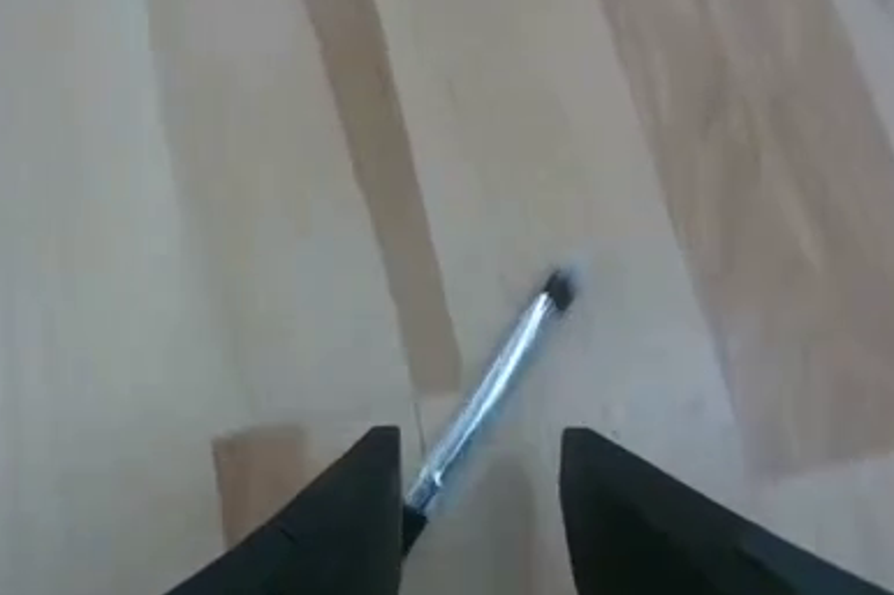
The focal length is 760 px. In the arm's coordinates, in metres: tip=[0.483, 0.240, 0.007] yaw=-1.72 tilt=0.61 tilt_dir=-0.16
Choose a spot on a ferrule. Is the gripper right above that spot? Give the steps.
Ferrule: at (455, 447)
Where the gripper would land: (473, 462)
Offset right in the image ≈ -0.003 m
Offset up in the image ≈ 0.003 m
Image right, in the arm's axes = (cos(yaw), sin(yaw)) = (cos(-1.72), sin(-1.72)) = (-0.149, -0.989)
Image up, in the arm's axes = (-sin(yaw), cos(yaw)) = (0.989, -0.149)
Move = offset right · image right + offset up · image up = -0.003 · (-0.149, -0.989) + 0.003 · (0.989, -0.149) = (0.003, 0.003) m
Goal = tip + move = (0.483, 0.240) + (0.003, 0.003) = (0.486, 0.243) m
Distance to move = √(0.003² + 0.003²) = 0.004 m
Lined up (within 0.02 m)? 0.004 < 0.02, so yes
